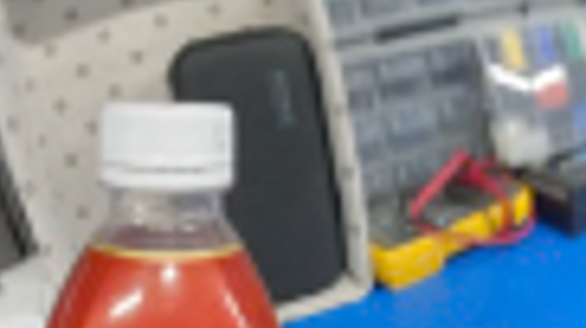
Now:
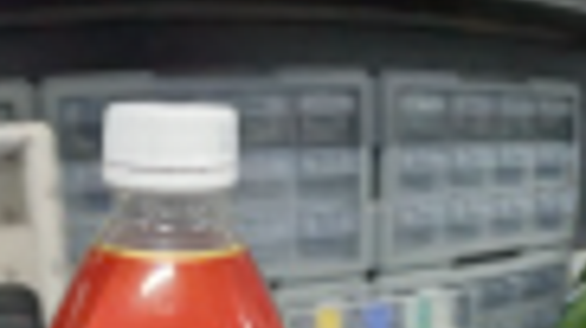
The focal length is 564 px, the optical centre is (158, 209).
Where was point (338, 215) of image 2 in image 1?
out of view
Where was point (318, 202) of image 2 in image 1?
out of view
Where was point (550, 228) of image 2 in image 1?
out of view
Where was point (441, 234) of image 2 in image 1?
out of view
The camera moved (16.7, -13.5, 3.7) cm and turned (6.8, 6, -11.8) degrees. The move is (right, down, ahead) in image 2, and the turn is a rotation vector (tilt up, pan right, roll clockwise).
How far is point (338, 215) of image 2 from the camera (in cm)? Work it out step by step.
Same point in image 1: out of view, so can't triangulate
Depth by eye ≈ 48.1 cm
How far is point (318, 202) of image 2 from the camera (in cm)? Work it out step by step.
Same point in image 1: out of view, so can't triangulate
Depth by eye ≈ 47.8 cm
